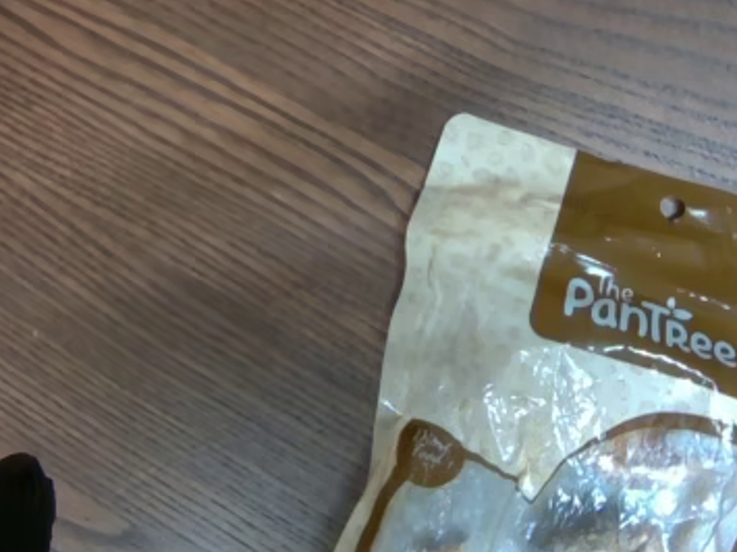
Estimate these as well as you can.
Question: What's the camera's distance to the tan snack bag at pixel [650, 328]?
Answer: 19.8 cm

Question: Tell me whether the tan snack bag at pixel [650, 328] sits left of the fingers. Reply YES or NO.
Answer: NO

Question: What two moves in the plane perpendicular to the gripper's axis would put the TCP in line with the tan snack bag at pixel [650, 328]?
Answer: 7.5 cm right, 3.4 cm down

